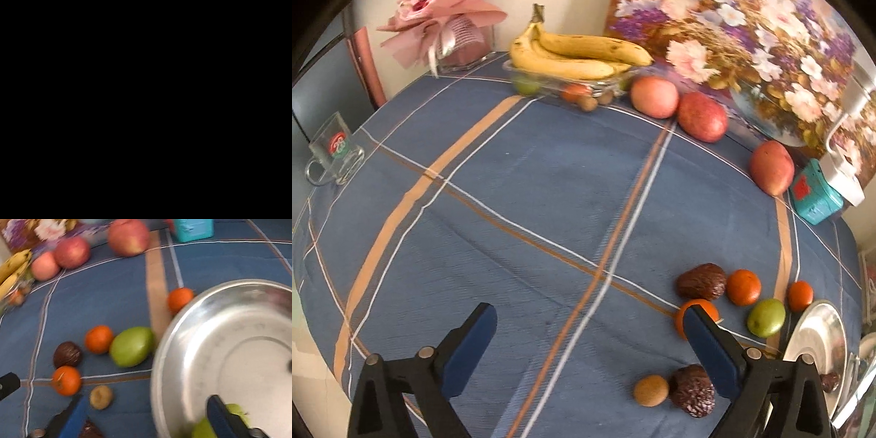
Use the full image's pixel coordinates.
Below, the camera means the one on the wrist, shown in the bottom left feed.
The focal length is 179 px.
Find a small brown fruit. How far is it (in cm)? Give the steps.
Position in the image: (101, 397)
Edge pixels: (92, 388), (109, 405)
Apparent size = sqrt((109 - 92)^2 + (405 - 388)^2) = 24 px
True size ≈ 2.4 cm
Depth = focal length * true size / apparent size = 179 * 2.4 / 24 = 17.9 cm
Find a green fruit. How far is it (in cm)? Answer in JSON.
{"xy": [204, 437], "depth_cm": 12.5}
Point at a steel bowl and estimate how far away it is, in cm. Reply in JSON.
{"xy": [262, 392], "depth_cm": 15.0}
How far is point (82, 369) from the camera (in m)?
0.22
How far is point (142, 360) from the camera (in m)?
0.19
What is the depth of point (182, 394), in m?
0.17
